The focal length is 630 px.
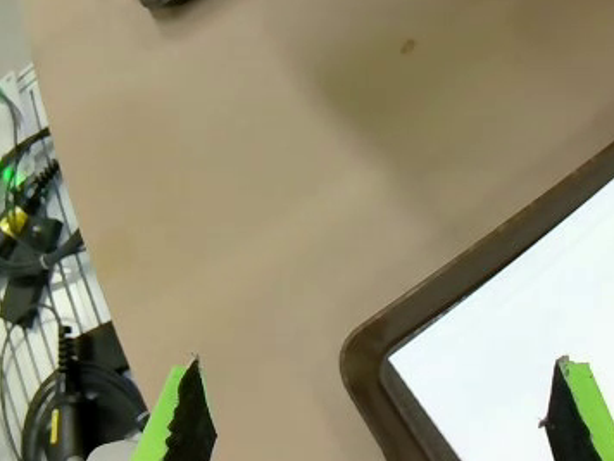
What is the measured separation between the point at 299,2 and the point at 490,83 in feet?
0.722

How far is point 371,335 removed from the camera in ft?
1.424

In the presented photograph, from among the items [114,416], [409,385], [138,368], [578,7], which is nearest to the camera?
[409,385]

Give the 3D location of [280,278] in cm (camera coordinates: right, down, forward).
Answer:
(-2.2, 3.8, 49.7)

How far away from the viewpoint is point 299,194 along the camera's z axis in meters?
0.516

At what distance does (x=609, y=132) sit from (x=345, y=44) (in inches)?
9.73

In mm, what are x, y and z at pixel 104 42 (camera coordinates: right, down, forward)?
(-241, -216, 690)

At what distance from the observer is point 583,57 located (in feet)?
1.473

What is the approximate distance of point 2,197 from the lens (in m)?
0.808

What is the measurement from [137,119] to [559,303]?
0.443 m

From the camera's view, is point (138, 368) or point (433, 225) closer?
point (433, 225)

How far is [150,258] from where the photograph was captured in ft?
1.832

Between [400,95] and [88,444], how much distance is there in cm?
48.7

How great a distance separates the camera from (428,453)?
15.67 inches

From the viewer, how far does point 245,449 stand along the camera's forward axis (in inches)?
18.17

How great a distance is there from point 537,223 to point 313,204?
18.1 cm

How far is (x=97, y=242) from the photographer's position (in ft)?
1.932

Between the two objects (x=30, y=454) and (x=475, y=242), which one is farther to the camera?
(x=30, y=454)

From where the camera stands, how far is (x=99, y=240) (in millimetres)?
590

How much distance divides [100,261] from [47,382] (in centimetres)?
22.0

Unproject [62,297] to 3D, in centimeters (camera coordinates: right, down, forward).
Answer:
(-30.9, 8.7, 75.4)

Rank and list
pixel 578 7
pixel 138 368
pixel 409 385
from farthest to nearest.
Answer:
pixel 138 368 → pixel 578 7 → pixel 409 385
